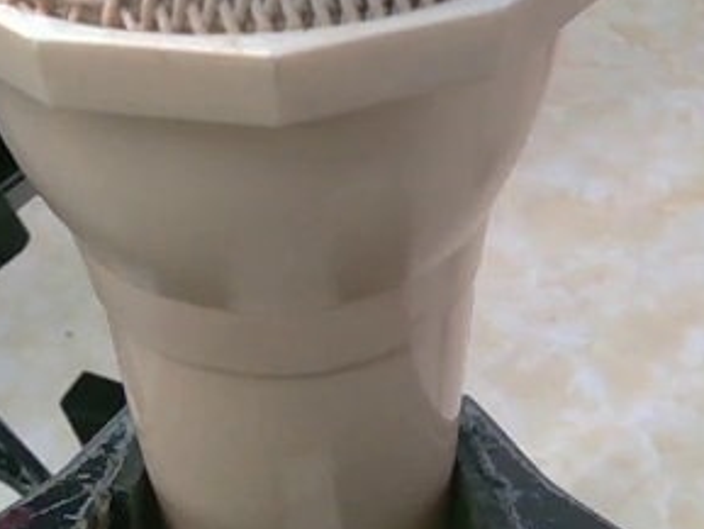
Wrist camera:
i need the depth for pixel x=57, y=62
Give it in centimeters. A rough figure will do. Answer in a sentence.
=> Its depth is about 7 centimetres.
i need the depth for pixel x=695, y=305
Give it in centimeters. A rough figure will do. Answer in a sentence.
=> Its depth is about 54 centimetres.
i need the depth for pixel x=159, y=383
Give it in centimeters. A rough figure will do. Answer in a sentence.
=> Its depth is about 10 centimetres.
